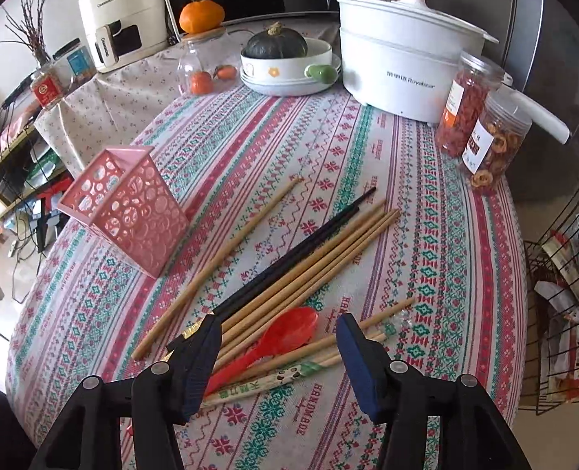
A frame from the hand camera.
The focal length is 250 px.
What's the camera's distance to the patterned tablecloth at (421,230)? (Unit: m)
0.220 m
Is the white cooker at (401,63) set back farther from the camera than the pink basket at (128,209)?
Yes
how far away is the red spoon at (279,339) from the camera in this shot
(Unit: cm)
17.3 cm
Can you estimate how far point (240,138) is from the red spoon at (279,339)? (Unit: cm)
25.6 cm
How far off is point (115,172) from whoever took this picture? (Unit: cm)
19.6 cm
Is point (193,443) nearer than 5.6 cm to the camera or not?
No
